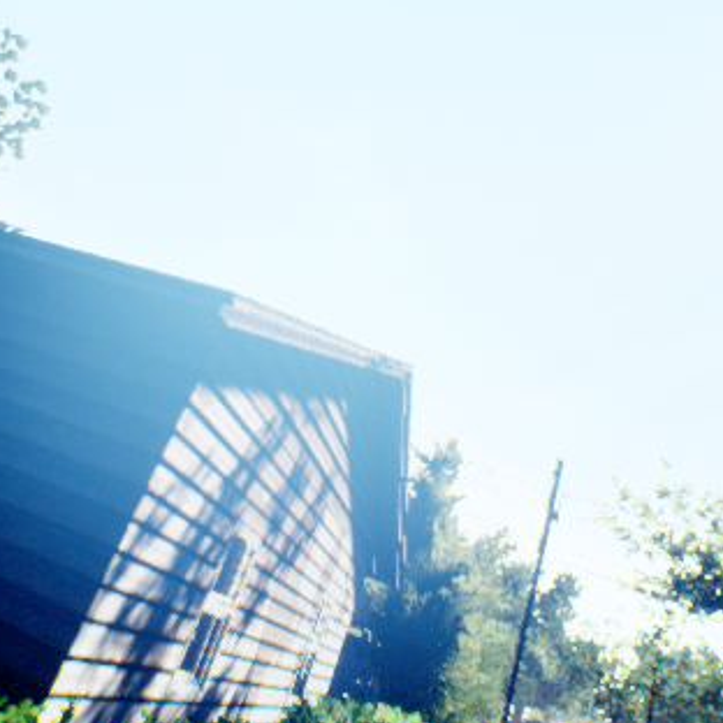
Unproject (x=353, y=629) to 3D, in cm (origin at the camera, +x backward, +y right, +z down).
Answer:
(-5251, -67, 1705)

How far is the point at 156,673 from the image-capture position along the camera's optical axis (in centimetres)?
687

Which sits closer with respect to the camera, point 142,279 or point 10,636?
point 142,279

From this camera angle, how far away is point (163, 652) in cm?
688

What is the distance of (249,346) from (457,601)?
563 inches

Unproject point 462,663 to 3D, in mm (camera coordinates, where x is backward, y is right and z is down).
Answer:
(-19155, 2340, 6947)

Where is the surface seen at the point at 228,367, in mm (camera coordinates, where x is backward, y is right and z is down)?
(-6462, -1160, 11)

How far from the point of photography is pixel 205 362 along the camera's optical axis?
606 cm

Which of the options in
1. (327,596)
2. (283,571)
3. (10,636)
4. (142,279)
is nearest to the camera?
(142,279)

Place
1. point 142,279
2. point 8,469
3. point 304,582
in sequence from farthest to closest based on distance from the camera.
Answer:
point 304,582, point 8,469, point 142,279

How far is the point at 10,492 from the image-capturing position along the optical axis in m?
5.84

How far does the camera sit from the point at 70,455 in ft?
19.3

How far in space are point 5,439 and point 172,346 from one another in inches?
58.7

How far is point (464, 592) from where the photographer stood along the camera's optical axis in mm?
20225

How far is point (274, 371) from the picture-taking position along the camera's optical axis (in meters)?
7.57

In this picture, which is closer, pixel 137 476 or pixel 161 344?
pixel 137 476

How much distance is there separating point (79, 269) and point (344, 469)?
6.97 metres

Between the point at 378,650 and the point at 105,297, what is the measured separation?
17.3m

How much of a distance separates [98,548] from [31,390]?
4.89 ft

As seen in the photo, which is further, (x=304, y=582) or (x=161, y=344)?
(x=304, y=582)

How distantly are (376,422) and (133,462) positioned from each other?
7060 millimetres

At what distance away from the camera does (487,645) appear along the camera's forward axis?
22.1 m

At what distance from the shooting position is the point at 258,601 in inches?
360
